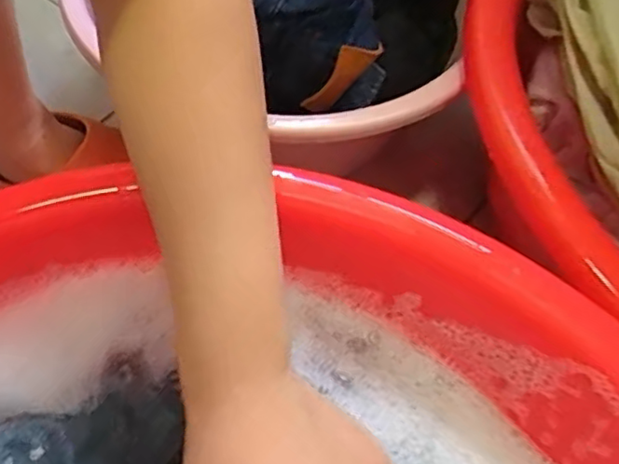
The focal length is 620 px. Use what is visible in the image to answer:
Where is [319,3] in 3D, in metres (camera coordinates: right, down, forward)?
(0.005, -0.144, 0.386)

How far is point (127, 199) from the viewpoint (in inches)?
13.14

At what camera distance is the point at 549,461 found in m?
0.360

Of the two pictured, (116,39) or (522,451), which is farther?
(522,451)

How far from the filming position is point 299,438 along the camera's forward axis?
10.65 inches

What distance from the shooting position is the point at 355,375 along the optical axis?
0.359 m

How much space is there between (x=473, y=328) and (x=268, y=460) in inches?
5.51

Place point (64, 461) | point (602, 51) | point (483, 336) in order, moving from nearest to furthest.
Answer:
point (64, 461) < point (483, 336) < point (602, 51)

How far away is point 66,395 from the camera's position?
327 mm

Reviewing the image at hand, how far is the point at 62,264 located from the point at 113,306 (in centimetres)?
3.7

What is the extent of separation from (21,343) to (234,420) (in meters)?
0.141

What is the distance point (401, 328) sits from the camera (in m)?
0.375

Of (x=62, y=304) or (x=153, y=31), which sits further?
(x=62, y=304)

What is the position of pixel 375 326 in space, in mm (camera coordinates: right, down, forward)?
(35, 53, 376)

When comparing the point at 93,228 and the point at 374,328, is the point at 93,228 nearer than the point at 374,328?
Yes

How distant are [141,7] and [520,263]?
0.221 m

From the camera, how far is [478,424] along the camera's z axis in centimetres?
36.3

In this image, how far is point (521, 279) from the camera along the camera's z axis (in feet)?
1.091

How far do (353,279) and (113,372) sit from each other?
0.468ft

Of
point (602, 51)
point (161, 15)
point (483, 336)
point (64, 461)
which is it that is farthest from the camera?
point (602, 51)

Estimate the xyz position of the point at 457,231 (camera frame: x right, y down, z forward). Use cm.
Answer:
(7.4, -0.2, 34.6)

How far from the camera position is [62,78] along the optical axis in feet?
1.875

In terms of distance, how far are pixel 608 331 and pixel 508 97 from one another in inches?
5.85
